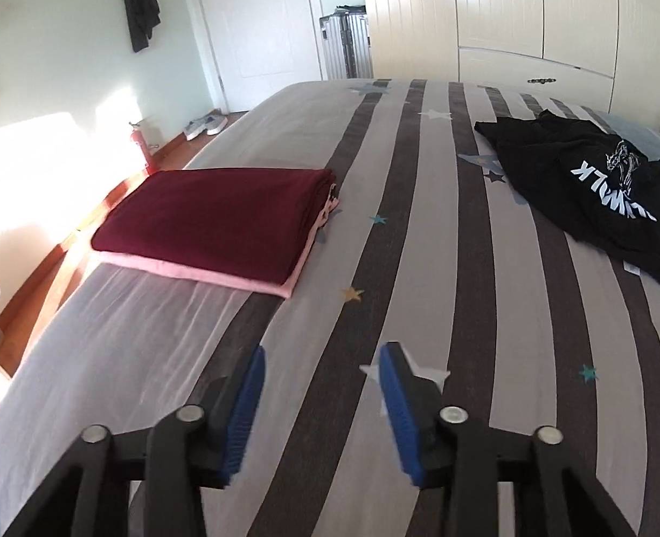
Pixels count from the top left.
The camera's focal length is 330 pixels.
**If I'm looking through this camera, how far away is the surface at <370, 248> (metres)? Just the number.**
0.358

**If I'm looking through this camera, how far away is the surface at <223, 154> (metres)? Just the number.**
0.590

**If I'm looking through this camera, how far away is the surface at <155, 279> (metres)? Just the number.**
0.369

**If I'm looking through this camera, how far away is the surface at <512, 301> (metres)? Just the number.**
0.283

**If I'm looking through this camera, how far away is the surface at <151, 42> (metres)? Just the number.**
1.494

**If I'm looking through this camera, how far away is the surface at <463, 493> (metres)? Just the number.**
0.051

